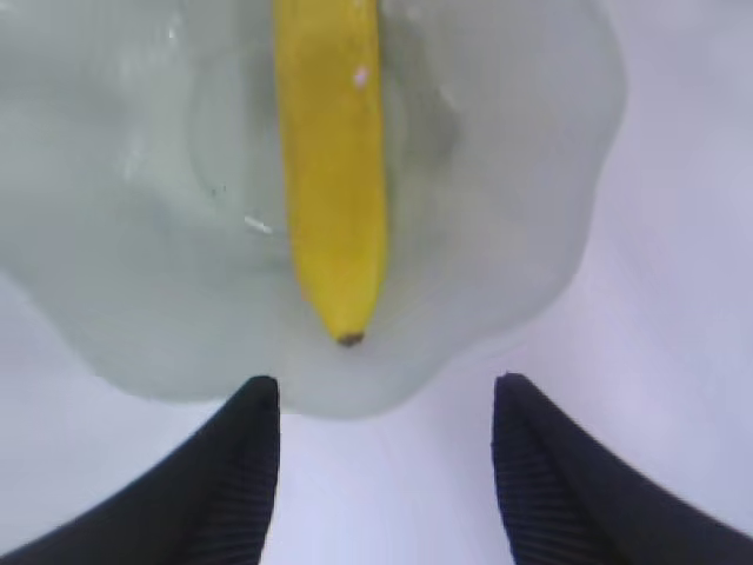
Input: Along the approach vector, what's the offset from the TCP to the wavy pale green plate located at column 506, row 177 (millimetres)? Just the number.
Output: 139
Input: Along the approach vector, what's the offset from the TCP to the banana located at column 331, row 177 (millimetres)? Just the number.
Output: 101
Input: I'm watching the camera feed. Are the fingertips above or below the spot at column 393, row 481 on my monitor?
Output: Above
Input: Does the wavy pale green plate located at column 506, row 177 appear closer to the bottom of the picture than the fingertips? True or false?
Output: False
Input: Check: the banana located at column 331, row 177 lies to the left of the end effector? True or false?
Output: True
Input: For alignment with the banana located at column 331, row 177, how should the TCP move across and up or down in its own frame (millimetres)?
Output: 19 left, 28 up
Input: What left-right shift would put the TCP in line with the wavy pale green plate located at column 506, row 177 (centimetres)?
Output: 5.1 right
